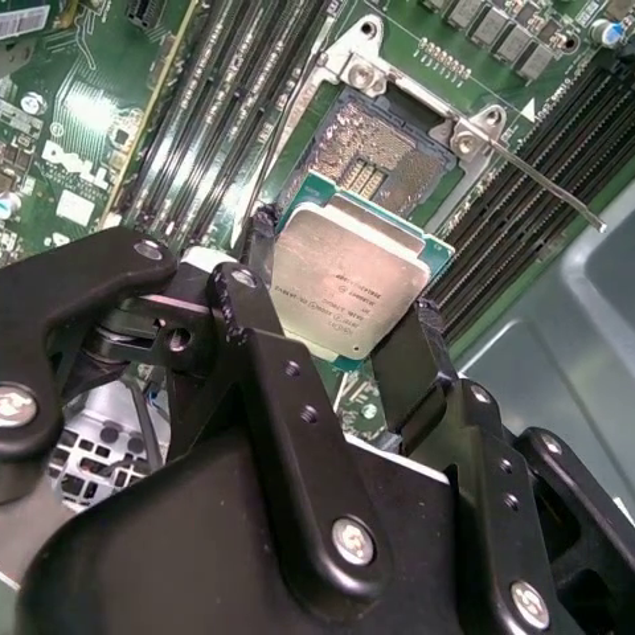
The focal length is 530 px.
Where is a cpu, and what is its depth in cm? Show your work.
Pixel: (347, 281)
Edges: (275, 240), (405, 311)
Apparent span = sqrt((405 - 275)^2 + (311 - 240)^2) = 148 px
Real span ≈ 4.3 cm
Distance from the camera = focal length * real span / apparent span = 530 * 4.3 / 148 = 15.4 cm
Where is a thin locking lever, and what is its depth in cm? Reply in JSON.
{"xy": [554, 191], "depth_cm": 19.9}
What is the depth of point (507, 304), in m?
0.236
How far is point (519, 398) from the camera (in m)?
0.211
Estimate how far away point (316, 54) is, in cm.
18.0
